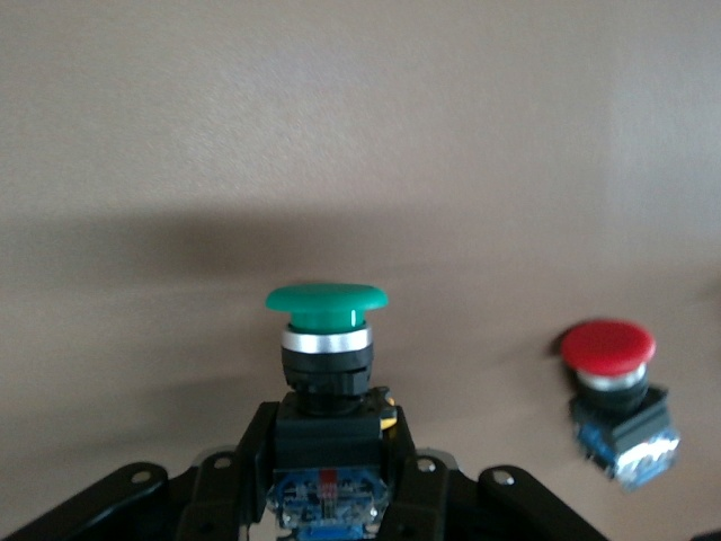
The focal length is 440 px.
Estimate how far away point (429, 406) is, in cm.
21.4
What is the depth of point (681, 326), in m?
0.235
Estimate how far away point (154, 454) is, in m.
0.191
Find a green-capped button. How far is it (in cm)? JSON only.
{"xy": [323, 309], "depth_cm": 12.9}
